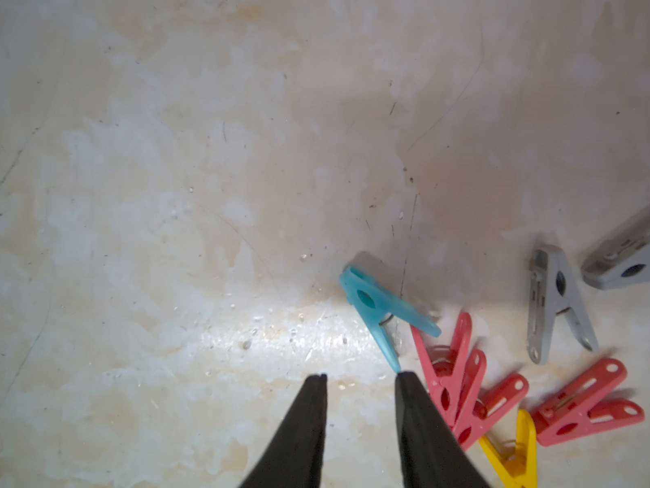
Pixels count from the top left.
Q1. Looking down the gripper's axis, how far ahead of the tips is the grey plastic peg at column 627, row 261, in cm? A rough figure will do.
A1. 5 centimeters.

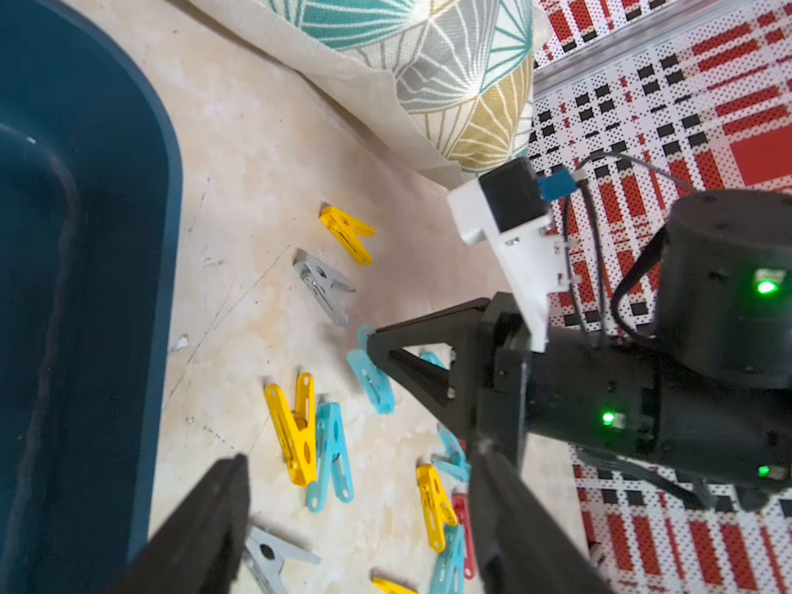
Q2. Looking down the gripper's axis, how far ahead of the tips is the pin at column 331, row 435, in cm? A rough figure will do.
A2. 12 centimeters.

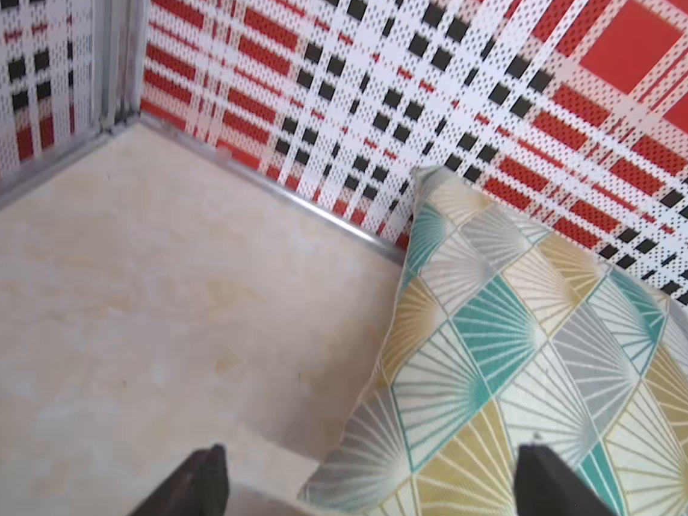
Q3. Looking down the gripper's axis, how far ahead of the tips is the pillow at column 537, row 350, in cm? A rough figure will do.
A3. 19 centimeters.

